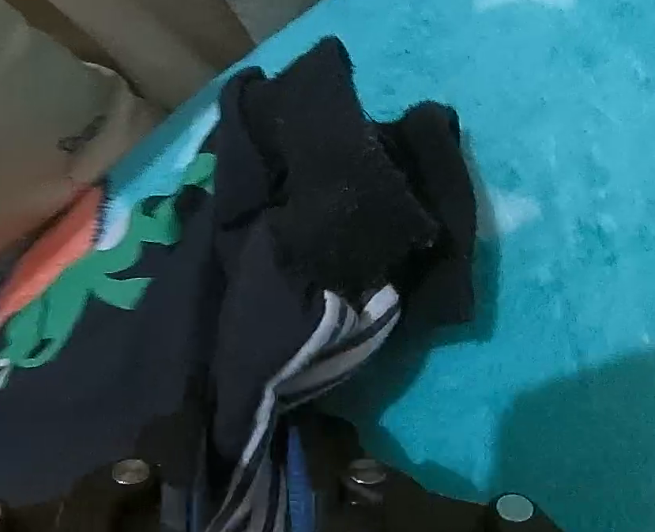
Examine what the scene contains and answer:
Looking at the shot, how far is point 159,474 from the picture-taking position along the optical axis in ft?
0.254

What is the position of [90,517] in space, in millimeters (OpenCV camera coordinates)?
(-35, 40, 62)

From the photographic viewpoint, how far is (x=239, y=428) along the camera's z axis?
0.324 feet

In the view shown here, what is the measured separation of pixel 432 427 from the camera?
11.9 cm

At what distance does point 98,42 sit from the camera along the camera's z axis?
0.222 metres

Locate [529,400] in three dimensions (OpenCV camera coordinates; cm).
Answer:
(5.0, 3.2, 10.8)

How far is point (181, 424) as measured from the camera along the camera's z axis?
0.314ft

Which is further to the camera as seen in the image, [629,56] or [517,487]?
[629,56]

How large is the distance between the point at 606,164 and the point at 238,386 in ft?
0.375

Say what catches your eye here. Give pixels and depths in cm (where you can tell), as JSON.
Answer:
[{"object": "blanket", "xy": [644, 99], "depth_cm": 11.9}, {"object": "pants", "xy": [328, 211]}]

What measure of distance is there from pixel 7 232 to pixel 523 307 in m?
0.289

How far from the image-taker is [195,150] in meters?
0.213

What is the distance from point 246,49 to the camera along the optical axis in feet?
0.862

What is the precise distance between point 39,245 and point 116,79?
0.122m

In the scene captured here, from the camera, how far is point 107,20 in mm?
215

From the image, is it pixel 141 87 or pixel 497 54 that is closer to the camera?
pixel 497 54

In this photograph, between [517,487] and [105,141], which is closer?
[517,487]

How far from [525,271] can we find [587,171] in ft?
0.114
